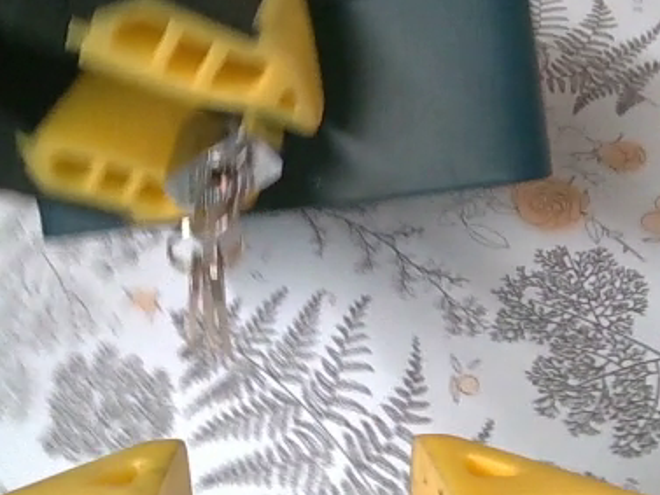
[request] I want to know how far pixel [135, 132] is from the camera.
A. 4.1cm B. 10.5cm C. 16.8cm D. 6.5cm
[reply] C. 16.8cm
[request] From the camera's point of view, is pixel [429, 81] or pixel [321, 340] farther away?
A. pixel [429, 81] B. pixel [321, 340]
[reply] B. pixel [321, 340]
[request] What's the distance from my viewpoint to pixel [95, 350]?
A. 47.2cm B. 72.4cm C. 30.7cm D. 111.1cm
[reply] C. 30.7cm
